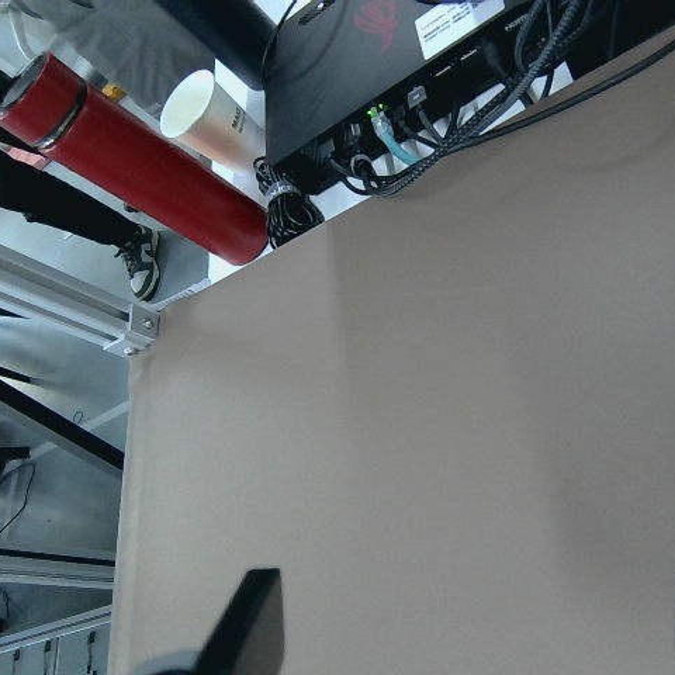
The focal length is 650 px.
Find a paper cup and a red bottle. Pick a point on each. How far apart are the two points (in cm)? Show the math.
Paper cup: at (208, 114), depth ≈ 58.1 cm
Red bottle: at (124, 161), depth ≈ 49.1 cm
Gap in the image plane ≈ 7.4 cm
Depth gap = 58.1 - 49.1 = 9.0 cm
Total distance = sqrt(gap in the image plane^2 + depth gap^2) = sqrt(7.4^2 + 9.0^2) = 11.7 cm
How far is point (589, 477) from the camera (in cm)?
30.0
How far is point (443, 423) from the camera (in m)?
0.353
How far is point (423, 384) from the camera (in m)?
0.369
